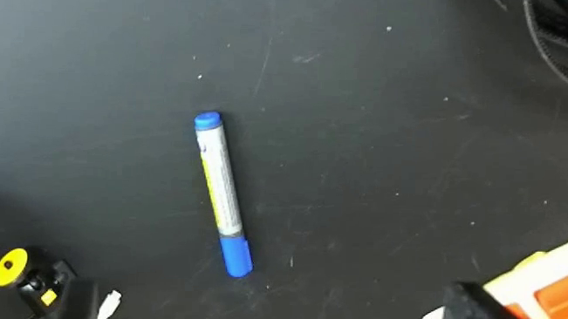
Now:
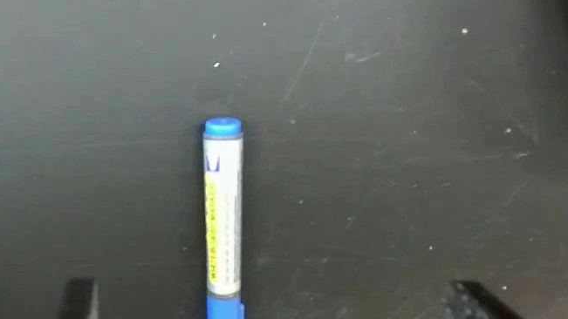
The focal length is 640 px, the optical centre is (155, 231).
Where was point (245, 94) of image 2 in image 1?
[224, 94]
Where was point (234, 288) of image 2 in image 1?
[234, 229]
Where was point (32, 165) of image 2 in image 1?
[91, 153]
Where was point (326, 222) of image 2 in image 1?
[304, 179]
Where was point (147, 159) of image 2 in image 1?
[164, 144]
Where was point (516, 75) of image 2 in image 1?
[442, 56]
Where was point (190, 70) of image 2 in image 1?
[182, 82]
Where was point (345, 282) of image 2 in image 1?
[330, 223]
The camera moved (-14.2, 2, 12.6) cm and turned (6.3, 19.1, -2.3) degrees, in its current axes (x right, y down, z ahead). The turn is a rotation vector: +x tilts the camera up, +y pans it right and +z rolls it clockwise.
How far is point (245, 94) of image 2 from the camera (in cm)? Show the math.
Match in image 1: (224, 94)
Lens distortion: small
Corrected for the turn = (224, 94) rotated by (-6.3, -19.1, 2.3) degrees = (12, 163)
Disparity in x = 12 - 245 = -233 px
Pixels from centre = 12 - 155 = -143 px
Depth = (focal length × move right - pixels from centre × move ahead) / disparity = (640 × (-14.2) - (-143) × 12.6) / (-233) = (-9088 - (-1801.8)) / (-233) = -7286.2 / (-233) = 31.3 cm
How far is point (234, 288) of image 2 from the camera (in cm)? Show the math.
Match in image 1: (234, 229)
Lens distortion: small
Corrected for the turn = (234, 229) rotated by (-6.3, -19.1, 2.3) degrees = (16, 300)
Disparity in x = 16 - 234 = -218 px
Pixels from centre = 16 - 155 = -139 px
Depth = (focal length × move right - pixels from centre × move ahead) / disparity = (640 × (-14.2) - (-139) × 12.6) / (-218) = (-9088 - (-1751.4)) / (-218) = -7336.6 / (-218) = 33.7 cm
